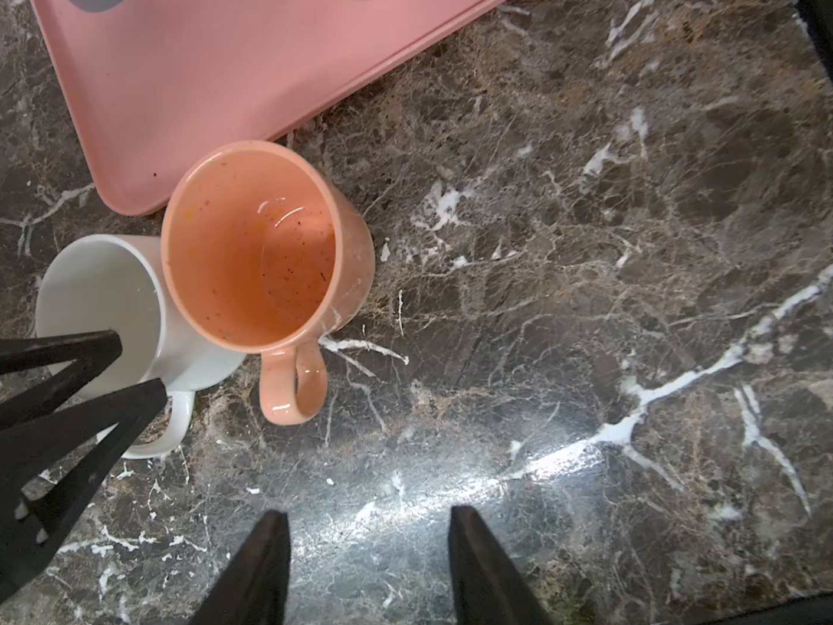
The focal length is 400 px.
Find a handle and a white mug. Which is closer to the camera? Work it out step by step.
Handle: at (289, 403), depth ≈ 18.1 cm
White mug: at (105, 283), depth ≈ 23.1 cm
Depths: 18.1 < 23.1
Closer: handle
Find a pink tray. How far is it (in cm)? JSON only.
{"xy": [219, 59], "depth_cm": 28.1}
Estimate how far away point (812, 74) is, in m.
0.211
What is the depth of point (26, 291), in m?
0.320
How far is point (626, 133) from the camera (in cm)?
22.9
